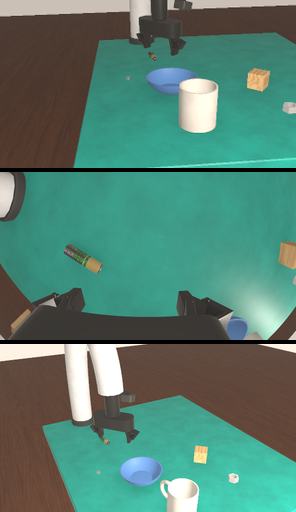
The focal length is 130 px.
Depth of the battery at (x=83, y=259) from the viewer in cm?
13.8 cm
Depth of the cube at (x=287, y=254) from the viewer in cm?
13.2 cm
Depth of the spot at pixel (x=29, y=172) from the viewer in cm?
11.3 cm
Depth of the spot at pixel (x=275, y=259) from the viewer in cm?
15.7 cm
